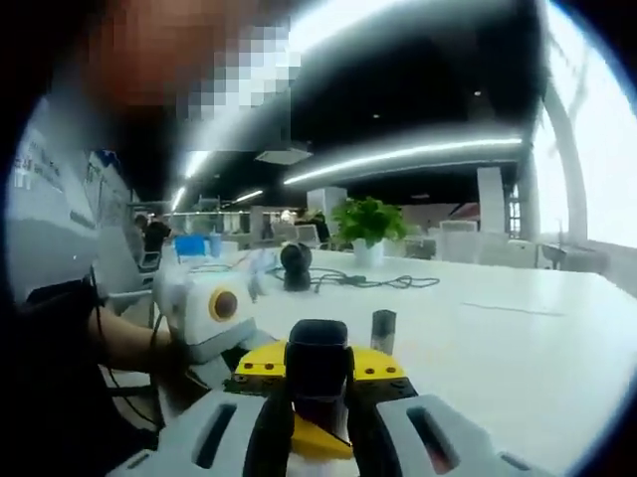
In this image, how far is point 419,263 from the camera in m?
0.950

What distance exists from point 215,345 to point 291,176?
520.2 centimetres

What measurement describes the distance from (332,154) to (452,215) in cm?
310.5

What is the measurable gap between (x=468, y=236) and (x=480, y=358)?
1.204 meters

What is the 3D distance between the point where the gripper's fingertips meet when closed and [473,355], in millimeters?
253

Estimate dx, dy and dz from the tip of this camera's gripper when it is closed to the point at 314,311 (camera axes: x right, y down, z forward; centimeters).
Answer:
(-4.2, 9.3, 33.0)

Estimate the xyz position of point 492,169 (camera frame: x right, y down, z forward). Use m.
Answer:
(3.780, -1.762, 3.521)

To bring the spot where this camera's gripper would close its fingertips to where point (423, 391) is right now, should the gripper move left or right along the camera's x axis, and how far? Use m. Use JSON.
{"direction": "right", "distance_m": 0.099}

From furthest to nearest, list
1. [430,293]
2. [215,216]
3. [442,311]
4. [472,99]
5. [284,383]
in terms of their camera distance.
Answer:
1. [215,216]
2. [472,99]
3. [430,293]
4. [442,311]
5. [284,383]

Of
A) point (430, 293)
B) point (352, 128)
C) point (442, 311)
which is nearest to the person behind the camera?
point (442, 311)

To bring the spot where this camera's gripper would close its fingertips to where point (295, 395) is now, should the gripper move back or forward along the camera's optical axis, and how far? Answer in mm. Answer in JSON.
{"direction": "back", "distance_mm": 39}

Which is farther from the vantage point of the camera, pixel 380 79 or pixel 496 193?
pixel 496 193

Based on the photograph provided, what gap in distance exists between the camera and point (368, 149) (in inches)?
150.83

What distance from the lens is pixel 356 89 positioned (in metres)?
2.116

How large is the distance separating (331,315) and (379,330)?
0.213 meters

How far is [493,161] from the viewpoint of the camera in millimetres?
3311

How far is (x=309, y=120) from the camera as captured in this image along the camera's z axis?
287.5 centimetres

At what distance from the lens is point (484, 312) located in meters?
0.361

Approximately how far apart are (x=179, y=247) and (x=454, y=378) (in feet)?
4.634

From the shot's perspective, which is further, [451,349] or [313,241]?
[313,241]

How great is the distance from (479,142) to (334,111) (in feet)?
8.298

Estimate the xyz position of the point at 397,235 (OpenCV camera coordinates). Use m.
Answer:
(0.297, -0.046, 0.864)

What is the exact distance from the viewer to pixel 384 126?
2.970m

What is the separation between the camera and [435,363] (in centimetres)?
23.4

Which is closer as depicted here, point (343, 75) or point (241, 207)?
point (343, 75)

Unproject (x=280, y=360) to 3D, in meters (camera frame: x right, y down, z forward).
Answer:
(-0.022, 0.052, 0.084)

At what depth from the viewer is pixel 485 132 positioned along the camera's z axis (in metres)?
2.483
